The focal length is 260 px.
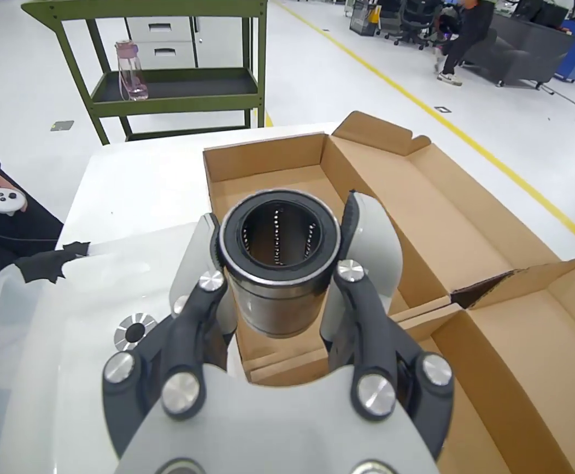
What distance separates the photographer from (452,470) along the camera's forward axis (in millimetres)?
225

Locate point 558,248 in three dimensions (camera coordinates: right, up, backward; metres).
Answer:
(1.247, -0.062, -1.111)

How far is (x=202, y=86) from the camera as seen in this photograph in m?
1.09

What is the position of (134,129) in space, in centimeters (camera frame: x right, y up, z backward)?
(-97.2, 67.7, -157.7)

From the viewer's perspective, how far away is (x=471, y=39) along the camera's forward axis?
2088mm

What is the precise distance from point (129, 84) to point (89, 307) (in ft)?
3.43

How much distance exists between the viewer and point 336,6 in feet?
14.71

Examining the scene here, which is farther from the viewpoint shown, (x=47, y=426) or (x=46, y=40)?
(x=46, y=40)

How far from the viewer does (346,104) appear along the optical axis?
6.231ft

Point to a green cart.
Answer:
(167,44)

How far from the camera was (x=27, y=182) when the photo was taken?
127.7cm

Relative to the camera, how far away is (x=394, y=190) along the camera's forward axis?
37.0 centimetres

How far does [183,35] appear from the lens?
1.46 meters

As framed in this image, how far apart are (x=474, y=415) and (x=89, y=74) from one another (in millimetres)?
3109

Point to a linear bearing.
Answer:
[280,263]

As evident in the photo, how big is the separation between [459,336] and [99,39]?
1.51m

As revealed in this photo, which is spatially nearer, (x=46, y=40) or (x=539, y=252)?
(x=539, y=252)

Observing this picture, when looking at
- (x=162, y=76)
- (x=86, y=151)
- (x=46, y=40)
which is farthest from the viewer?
(x=46, y=40)

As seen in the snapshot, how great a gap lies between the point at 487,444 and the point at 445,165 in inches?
16.68
